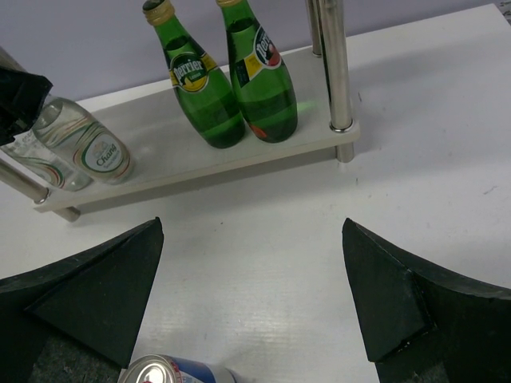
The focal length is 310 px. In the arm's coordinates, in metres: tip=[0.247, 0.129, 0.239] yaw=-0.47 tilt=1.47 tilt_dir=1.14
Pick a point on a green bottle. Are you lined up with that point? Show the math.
Green bottle: at (203, 89)
Spot straight below the gripper: (325, 323)
Offset right in the picture ≈ -0.089 m
Offset up in the picture ≈ 0.217 m
Picture right, in the arm's axes = (cos(yaw), sin(yaw)) = (cos(-0.47), sin(-0.47)) = (0.892, -0.453)
Picture up, in the arm's axes = (-sin(yaw), cos(yaw)) = (0.453, 0.892)
Move = offset right * picture right + offset up * picture up = -0.089 * (0.892, -0.453) + 0.217 * (0.453, 0.892) = (0.019, 0.234) m
New position = tip + move = (0.247, 0.129) + (0.019, 0.234) = (0.266, 0.363) m
Length of the move = sqrt(0.019^2 + 0.234^2) = 0.235 m
Lined up (within 0.02 m)? 0.235 >= 0.02, so no
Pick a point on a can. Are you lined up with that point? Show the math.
Can: at (152, 369)
Spot straight below the gripper: (325, 323)
Offset right in the picture ≈ -0.113 m
Offset up in the picture ≈ -0.052 m
Picture right, in the arm's axes = (cos(yaw), sin(yaw)) = (cos(-0.47), sin(-0.47)) = (0.892, -0.453)
Picture up, in the arm's axes = (-sin(yaw), cos(yaw)) = (0.453, 0.892)
Move = offset right * picture right + offset up * picture up = -0.113 * (0.892, -0.453) + (-0.052) * (0.453, 0.892) = (-0.124, 0.005) m
New position = tip + move = (0.247, 0.129) + (-0.124, 0.005) = (0.123, 0.134) m
Length of the move = sqrt((-0.124)^2 + 0.005^2) = 0.124 m
Lined up (within 0.02 m)? 0.124 >= 0.02, so no
